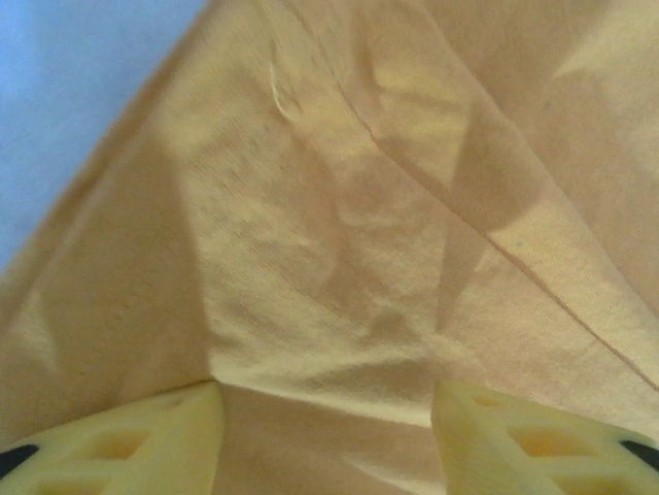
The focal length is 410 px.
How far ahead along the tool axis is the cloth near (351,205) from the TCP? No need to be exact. Something like 0.02m.
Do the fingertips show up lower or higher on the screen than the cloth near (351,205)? In the picture, the fingertips appear lower than the cloth near (351,205).
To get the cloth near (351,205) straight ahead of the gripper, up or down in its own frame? It's up in the gripper's frame.
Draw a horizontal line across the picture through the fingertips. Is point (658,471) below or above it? In the picture, point (658,471) is below the fingertips.
